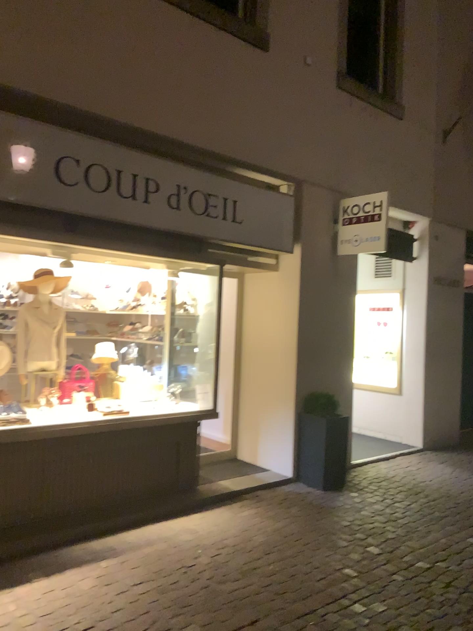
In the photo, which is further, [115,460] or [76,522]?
[115,460]

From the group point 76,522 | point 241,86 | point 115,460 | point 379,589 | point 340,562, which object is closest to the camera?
point 379,589

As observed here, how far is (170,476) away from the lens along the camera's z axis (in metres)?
4.80

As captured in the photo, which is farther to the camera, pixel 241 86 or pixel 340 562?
pixel 241 86

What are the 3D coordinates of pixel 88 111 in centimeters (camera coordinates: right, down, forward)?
(-108, -146, 389)

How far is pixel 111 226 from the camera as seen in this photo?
411 centimetres

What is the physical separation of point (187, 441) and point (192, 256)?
1673 millimetres

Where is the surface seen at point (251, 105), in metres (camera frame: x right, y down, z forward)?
(0.15, -1.87, 4.87)

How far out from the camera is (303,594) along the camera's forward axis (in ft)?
10.6

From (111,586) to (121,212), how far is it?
2625 millimetres

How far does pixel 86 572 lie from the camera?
3346 millimetres

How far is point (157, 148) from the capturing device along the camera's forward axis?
4.36 metres

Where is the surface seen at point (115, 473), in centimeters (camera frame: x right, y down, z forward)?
(-101, 139, 444)

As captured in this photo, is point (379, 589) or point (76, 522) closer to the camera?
point (379, 589)

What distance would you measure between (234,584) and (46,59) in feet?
12.1

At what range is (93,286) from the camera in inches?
194

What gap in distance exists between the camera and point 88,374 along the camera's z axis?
4.80m

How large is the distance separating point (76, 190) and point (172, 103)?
115 cm

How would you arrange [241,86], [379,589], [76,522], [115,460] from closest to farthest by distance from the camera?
[379,589] → [76,522] → [115,460] → [241,86]

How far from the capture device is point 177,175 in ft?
14.8

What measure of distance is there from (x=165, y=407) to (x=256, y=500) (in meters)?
1.17

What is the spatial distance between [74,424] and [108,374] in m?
1.01

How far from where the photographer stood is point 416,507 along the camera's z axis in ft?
15.4
